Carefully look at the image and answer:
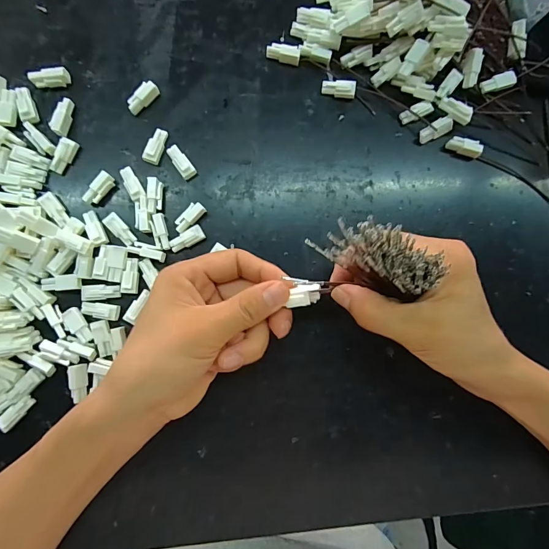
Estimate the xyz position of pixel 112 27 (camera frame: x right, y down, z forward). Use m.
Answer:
(-0.121, -0.185, 0.273)

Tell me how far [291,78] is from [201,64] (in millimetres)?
68

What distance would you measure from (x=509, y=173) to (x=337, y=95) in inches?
5.82

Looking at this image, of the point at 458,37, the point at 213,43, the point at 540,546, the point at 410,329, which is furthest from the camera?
the point at 540,546

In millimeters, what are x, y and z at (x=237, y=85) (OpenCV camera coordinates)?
(-28, -143, 274)

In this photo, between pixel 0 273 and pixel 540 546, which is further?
pixel 540 546

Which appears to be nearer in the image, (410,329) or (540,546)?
(410,329)

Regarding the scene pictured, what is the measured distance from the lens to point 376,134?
27.6 centimetres

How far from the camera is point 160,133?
263 millimetres

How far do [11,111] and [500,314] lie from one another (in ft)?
1.271

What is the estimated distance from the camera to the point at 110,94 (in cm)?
27.0

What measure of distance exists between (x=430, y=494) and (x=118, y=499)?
220 mm

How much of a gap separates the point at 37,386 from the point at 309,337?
0.189 metres

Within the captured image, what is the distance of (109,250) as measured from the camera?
0.254 metres

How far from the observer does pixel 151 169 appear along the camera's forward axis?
0.876 feet

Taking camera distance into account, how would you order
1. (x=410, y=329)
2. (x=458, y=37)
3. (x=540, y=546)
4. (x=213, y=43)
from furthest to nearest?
(x=540, y=546) → (x=213, y=43) → (x=458, y=37) → (x=410, y=329)

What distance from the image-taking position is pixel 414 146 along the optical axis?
10.99 inches

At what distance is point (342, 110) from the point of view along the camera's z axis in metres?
0.277

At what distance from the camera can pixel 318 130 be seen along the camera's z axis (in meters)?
0.275

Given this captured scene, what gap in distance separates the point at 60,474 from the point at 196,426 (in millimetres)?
84

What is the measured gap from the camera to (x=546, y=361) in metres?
0.272

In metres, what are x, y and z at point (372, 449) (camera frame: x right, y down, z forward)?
(0.071, 0.127, 0.260)
